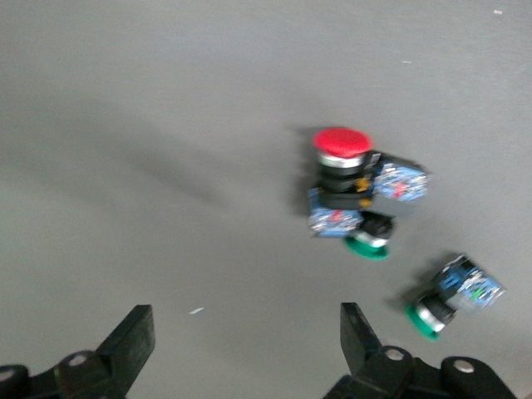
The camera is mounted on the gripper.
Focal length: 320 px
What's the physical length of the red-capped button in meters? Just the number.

0.039

